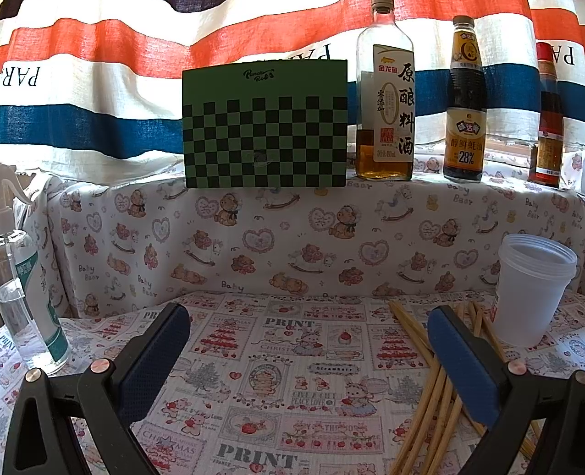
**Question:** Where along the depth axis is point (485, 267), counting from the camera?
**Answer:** about 319 millimeters

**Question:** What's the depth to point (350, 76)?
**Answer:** about 319 millimeters

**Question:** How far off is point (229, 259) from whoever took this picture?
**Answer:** about 334 millimeters

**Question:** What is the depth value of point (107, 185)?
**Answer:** about 324 millimeters

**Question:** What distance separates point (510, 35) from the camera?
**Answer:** about 209 millimeters

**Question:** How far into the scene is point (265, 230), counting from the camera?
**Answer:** about 315 millimeters

